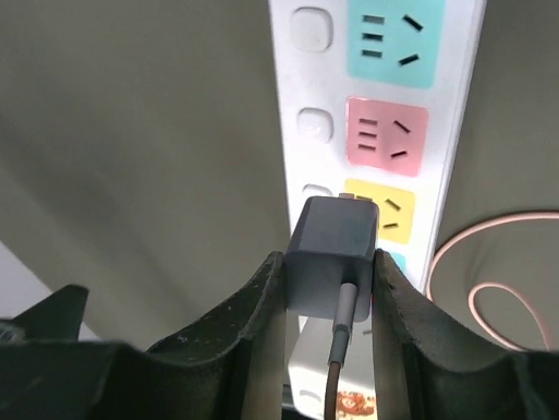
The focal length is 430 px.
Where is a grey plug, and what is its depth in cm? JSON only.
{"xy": [335, 247], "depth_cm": 13.2}
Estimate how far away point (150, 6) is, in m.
0.214
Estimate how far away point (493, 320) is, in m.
0.274
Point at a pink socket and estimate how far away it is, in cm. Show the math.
Location: (388, 140)
Edges: (346, 131), (424, 143)
Span in the image = sqrt((424 - 346)^2 + (143 - 131)^2) = 79 px
True span: about 3.4 cm
Depth = focal length * true span / span in the image = 430 * 3.4 / 79 = 18.5 cm
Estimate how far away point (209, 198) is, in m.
0.290
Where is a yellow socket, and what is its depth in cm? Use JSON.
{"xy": [393, 213], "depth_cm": 20.5}
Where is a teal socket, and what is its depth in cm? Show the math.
Location: (393, 35)
Edges: (348, 31), (438, 41)
Span in the image = sqrt((438 - 348)^2 + (41 - 31)^2) = 91 px
True span: about 3.3 cm
Depth = focal length * true span / span in the image = 430 * 3.3 / 91 = 15.6 cm
